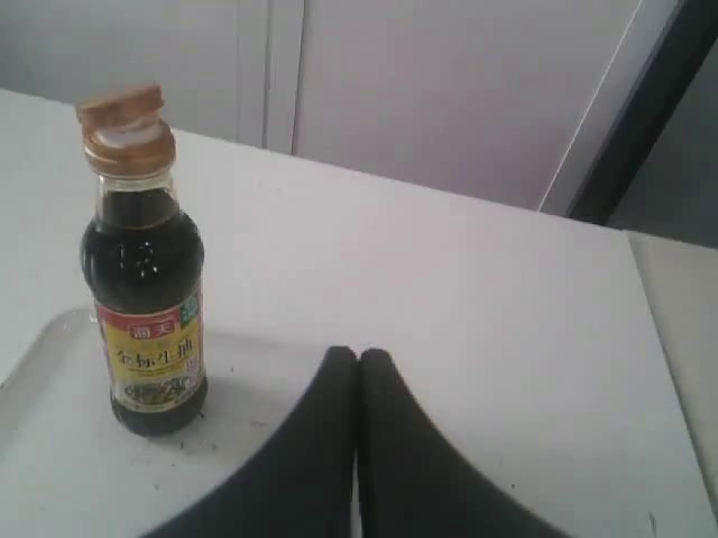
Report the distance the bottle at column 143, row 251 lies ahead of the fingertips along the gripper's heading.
Approximately 17.7 cm.

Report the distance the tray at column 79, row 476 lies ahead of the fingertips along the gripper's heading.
Approximately 19.8 cm.

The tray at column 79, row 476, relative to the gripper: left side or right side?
Left.

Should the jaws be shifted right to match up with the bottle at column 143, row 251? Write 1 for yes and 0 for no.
0

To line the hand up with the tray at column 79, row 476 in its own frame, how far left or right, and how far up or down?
Left 18.4 cm, down 20.5 cm.

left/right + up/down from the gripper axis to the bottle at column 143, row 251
Left 11.2 cm, down 3.5 cm.

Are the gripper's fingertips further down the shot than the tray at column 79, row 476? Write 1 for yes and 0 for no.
0.

